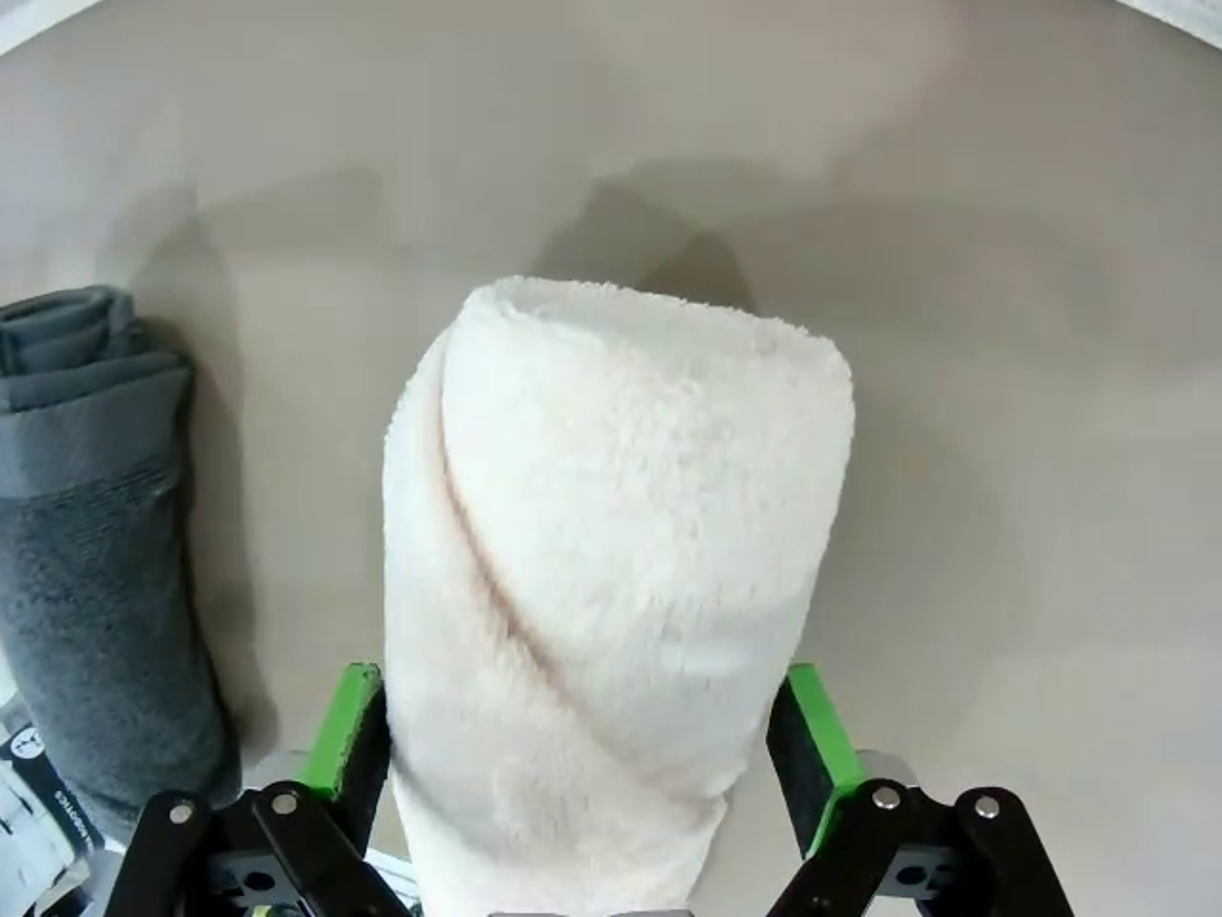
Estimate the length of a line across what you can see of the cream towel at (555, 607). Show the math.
True size ≈ 6.3 cm
Edges: (384, 572), (793, 656)
Size in pixels = √((793 − 384)² + (656 − 572)²) = 418 px
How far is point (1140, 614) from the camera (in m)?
0.14
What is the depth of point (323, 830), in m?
0.08
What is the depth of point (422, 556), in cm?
9.4
